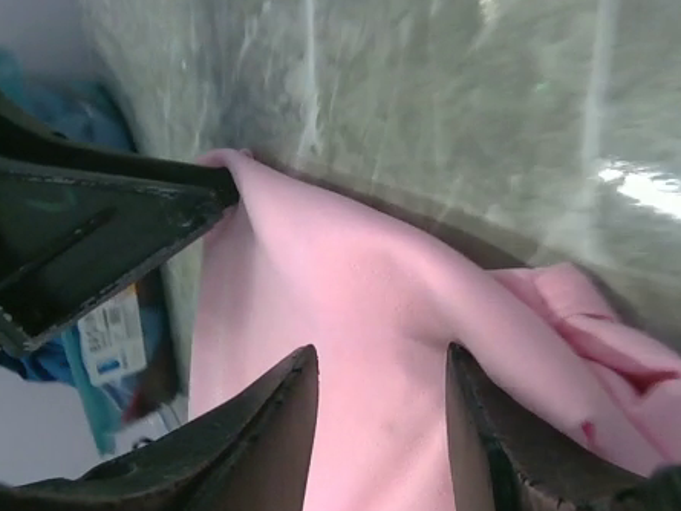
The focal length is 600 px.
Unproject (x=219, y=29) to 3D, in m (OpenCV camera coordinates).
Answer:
(-0.049, -0.092, 0.256)

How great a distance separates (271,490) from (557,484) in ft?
0.163

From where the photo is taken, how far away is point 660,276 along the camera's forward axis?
0.096m

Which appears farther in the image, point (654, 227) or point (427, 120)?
point (427, 120)

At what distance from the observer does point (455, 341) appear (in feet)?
0.452

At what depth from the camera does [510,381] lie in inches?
4.41

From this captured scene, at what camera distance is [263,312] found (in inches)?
9.79

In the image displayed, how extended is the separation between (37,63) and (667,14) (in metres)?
0.658

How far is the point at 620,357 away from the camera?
0.328 ft

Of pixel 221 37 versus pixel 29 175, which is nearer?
pixel 29 175

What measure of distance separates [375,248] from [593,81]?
0.245 ft

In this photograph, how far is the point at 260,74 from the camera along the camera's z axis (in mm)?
229

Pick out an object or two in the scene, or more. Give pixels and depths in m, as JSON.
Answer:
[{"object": "pink cloth", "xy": [361, 291], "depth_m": 0.173}]

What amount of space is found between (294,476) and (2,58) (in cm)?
51.1

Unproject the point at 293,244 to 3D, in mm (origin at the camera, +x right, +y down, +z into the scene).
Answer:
(-15, -4, 200)

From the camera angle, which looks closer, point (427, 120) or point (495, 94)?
point (495, 94)

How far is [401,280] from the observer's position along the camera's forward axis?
0.153 m

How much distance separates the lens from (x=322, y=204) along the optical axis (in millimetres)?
185
